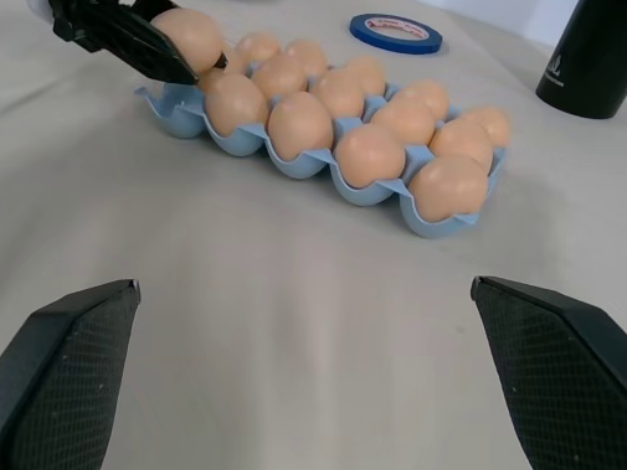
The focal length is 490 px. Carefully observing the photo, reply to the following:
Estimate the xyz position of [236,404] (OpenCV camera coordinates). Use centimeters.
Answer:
(-3.1, 6.8, 19.2)

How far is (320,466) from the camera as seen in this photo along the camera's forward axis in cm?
17.8

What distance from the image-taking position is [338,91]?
1.120 ft

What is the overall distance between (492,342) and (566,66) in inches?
19.56

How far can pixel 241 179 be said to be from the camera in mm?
319

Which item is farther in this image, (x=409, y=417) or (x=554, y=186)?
(x=554, y=186)

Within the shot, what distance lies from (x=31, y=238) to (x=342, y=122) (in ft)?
0.644

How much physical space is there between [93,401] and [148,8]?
0.327 m

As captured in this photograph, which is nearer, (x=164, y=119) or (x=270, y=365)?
(x=270, y=365)

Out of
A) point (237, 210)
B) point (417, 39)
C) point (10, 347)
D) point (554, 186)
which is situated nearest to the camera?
point (10, 347)

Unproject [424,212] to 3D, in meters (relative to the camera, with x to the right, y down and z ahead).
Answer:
(0.064, -0.013, 0.288)

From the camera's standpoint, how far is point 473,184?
0.284 m

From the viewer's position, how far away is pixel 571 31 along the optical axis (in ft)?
1.647

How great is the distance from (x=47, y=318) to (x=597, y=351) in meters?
0.080

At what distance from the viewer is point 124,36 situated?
0.296 m

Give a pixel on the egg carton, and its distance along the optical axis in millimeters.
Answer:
(420, 222), 292 millimeters

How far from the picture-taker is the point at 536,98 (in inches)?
20.81

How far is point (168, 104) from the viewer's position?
0.323 metres
